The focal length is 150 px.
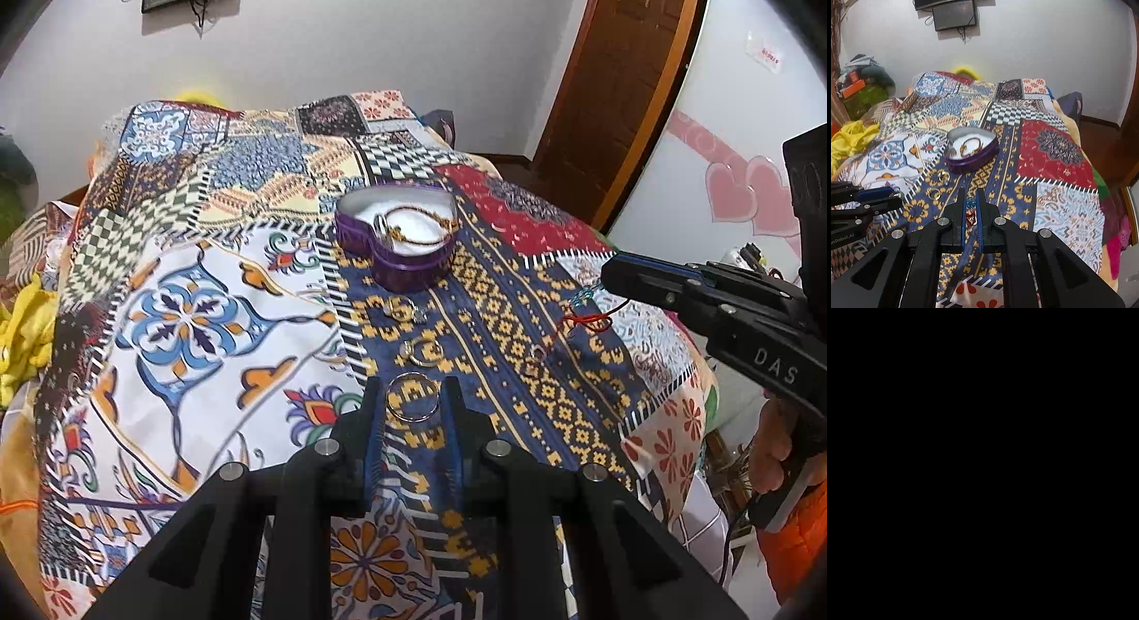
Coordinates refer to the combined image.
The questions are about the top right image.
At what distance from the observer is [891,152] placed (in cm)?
25.8

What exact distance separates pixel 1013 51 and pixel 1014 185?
4.524ft

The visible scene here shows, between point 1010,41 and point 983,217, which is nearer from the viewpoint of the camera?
point 983,217

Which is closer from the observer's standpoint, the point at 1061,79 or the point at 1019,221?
the point at 1019,221

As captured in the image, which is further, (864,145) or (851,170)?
(864,145)

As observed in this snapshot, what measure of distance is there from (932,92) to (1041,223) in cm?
66.6

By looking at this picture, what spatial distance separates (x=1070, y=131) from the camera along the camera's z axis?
1.460 ft

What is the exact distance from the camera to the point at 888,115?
0.668 m

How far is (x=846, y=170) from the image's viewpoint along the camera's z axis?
0.210m

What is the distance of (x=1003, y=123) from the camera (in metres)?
0.355

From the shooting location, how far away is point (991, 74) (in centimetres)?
131.7

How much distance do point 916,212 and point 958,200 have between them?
0.131 meters

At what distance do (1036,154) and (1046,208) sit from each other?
0.111 meters

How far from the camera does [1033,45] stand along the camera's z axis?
1.037 metres

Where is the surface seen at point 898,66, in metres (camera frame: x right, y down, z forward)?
(-0.969, -1.030, 1.255)

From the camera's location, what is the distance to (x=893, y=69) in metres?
1.273

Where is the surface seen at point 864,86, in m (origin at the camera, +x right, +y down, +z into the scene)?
(-1.256, -0.744, 1.028)
